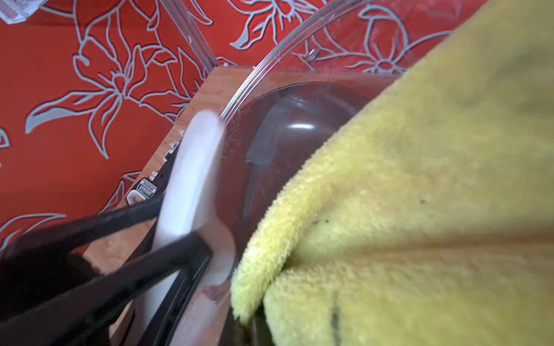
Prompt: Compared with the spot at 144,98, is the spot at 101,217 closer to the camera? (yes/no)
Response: Yes.

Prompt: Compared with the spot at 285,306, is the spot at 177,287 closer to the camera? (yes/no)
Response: No.

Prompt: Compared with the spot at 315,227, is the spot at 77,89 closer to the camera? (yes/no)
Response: No.

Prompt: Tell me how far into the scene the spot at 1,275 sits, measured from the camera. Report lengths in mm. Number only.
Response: 86

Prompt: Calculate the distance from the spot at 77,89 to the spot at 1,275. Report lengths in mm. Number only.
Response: 575

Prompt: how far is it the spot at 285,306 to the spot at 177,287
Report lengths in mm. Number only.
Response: 55

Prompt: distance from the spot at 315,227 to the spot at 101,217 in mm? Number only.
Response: 98

